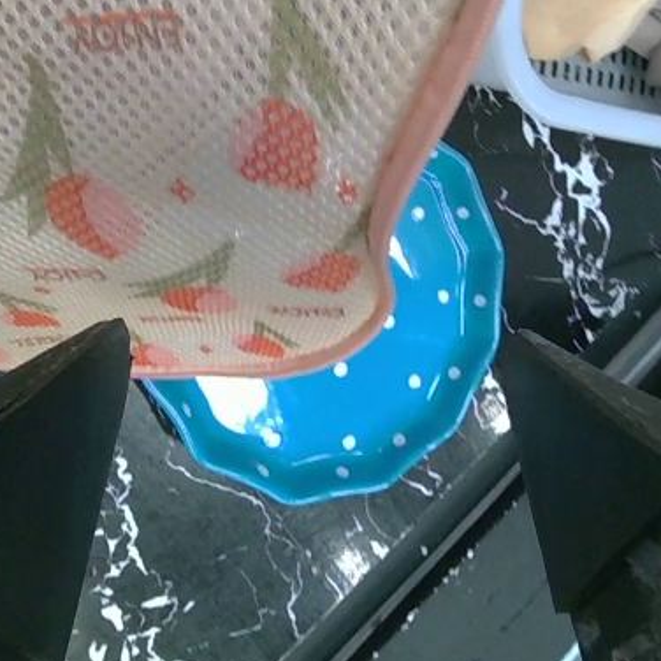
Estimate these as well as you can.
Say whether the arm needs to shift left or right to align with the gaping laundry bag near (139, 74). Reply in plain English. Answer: From what I can see, left.
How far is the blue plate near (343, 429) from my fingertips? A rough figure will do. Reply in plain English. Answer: Distance is 9 in.
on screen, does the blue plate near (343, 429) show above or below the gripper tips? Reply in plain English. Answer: In the image, the blue plate near (343, 429) is below the gripper tips.
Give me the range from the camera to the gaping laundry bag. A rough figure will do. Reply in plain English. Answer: 5 in, roughly.
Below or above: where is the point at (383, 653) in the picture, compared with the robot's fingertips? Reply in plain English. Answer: In the picture, the point at (383, 653) is below the robot's fingertips.
